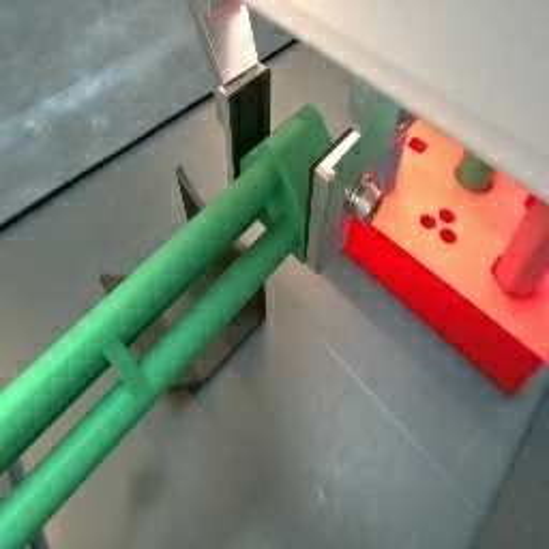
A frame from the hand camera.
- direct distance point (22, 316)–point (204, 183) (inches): 8.9
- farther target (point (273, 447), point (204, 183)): point (204, 183)
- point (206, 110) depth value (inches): 19.9
